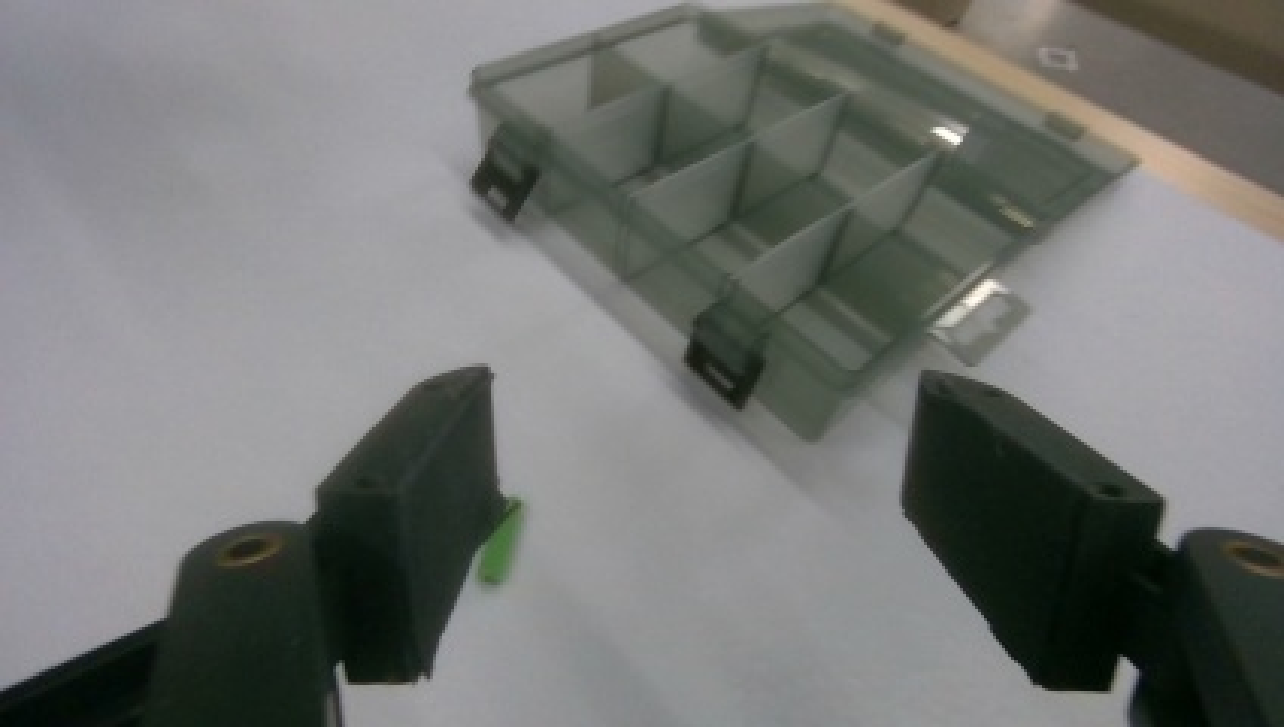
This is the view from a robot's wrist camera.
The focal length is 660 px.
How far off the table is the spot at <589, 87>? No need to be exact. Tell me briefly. It's 18 millimetres up.
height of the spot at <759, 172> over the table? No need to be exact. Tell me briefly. It's 30 millimetres up.
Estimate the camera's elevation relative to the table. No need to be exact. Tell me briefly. It's 184 millimetres up.
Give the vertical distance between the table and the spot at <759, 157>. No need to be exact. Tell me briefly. Its height is 37 millimetres.
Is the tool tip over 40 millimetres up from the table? Yes
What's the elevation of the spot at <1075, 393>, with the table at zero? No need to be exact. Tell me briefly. Its height is 0 millimetres.
